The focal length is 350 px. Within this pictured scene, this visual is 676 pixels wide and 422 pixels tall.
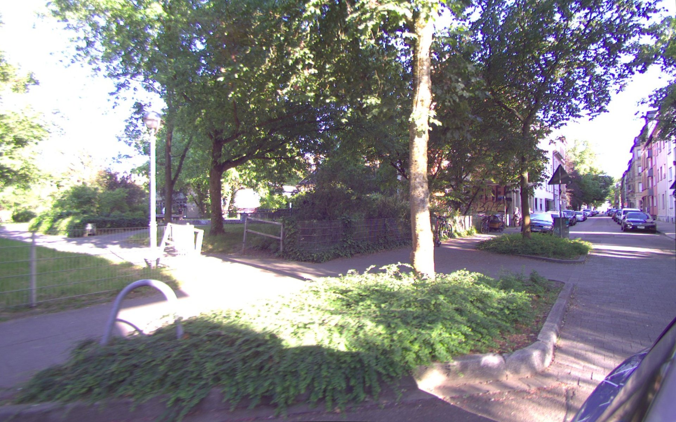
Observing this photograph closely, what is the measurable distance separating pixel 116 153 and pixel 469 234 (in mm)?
21954

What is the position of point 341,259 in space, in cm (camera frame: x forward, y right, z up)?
(1033, 25, -150)

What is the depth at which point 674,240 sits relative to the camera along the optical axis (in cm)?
1695

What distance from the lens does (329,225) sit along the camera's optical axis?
34.8 feet

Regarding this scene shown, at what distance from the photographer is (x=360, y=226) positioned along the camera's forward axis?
13.3m

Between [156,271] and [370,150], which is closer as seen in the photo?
[156,271]

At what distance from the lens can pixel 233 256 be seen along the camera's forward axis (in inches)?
441

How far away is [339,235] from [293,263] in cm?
230

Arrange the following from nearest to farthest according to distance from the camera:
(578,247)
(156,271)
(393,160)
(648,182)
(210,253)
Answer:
(156,271), (578,247), (210,253), (393,160), (648,182)

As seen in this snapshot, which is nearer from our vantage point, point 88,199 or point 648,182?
point 88,199

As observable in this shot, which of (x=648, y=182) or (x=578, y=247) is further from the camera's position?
(x=648, y=182)

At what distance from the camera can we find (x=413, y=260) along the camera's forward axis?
10.4 m

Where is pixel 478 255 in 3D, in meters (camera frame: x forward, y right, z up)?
(11.15, 4.62, -1.48)

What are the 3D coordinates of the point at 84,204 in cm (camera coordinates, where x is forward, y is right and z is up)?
(2451, -1746, 15)

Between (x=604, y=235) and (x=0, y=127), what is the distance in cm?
2876

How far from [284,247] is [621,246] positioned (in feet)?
44.7

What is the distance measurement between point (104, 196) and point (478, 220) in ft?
82.4

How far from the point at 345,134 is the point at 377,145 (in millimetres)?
5482

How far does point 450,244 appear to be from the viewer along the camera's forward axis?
1495cm

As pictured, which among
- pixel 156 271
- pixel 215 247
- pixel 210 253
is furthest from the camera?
pixel 215 247

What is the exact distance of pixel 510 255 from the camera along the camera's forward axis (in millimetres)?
10893

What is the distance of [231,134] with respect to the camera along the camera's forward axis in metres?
15.3

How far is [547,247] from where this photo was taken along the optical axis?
10693 millimetres
